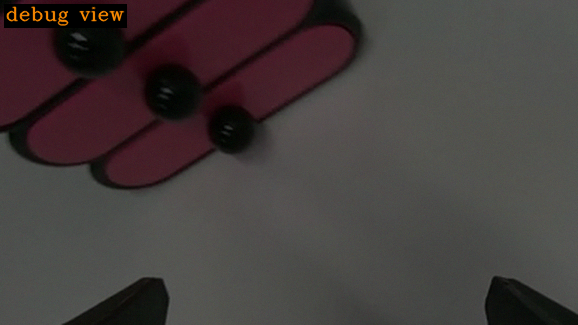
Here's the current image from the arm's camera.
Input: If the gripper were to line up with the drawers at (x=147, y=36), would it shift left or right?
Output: left
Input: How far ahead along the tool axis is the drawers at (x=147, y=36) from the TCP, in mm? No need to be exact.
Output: about 160 millimeters
